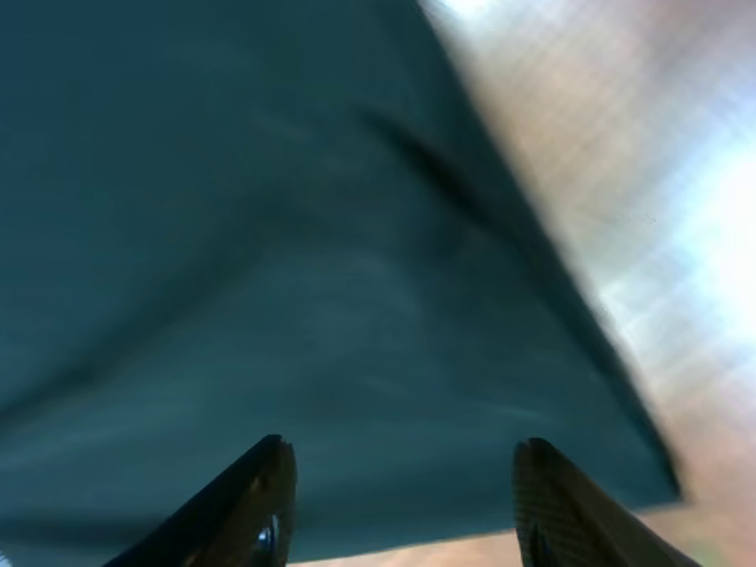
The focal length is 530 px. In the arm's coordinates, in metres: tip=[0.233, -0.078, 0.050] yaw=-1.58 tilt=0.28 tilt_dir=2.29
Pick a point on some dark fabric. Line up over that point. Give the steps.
Dark fabric: pixel (219, 250)
Where the gripper would land: (448, 278)
Gap right in the image ~ -0.068 m
Gap up in the image ~ -0.001 m
Image right, in the arm's axes = (cos(yaw), sin(yaw)) = (cos(-1.58), sin(-1.58)) = (-0.009, -1.000)
Image up, in the arm's axes = (-sin(yaw), cos(yaw)) = (1.000, -0.009)
Move = gap right * image right + gap up * image up = -0.068 * (-0.009, -1.000) + (-0.001) * (1.000, -0.009) = (0.000, 0.068) m
Goal = tip + move = (0.233, -0.078) + (0.000, 0.068) = (0.233, -0.010) m
Length of the move = sqrt(0.000**2 + 0.068**2) = 0.068 m
Lined up before the move (within 0.02 m)? 0.068 >= 0.02, so no
